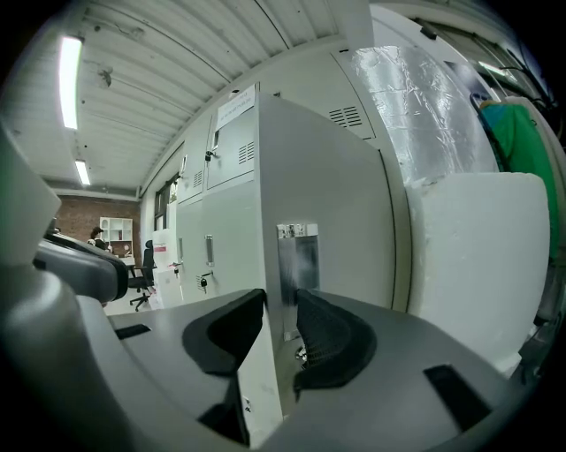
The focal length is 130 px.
Relative to the camera, is the spot at pixel [316, 104] nearer than the spot at pixel [171, 182]?
yep
Depth comparison between the spot at pixel [271, 231] and the spot at pixel [164, 263]: which is farther?
the spot at pixel [164, 263]
What's the camera depth reading for the spot at pixel [178, 161]?
around 197.4cm
am i right that the spot at pixel [399, 250] is further from camera than the spot at pixel [185, 177]
nope
